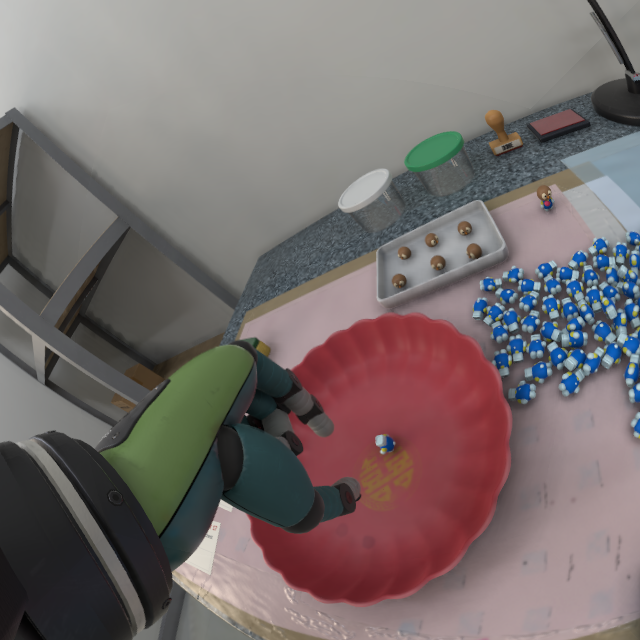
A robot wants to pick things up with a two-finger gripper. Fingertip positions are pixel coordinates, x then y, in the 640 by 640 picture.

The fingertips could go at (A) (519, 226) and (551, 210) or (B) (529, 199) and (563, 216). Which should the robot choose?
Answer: B

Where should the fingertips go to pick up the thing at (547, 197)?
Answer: [[534, 197], [563, 214]]

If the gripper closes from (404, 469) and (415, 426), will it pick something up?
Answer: No

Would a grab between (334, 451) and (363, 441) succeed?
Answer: No

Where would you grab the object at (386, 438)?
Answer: [[373, 450], [407, 440]]

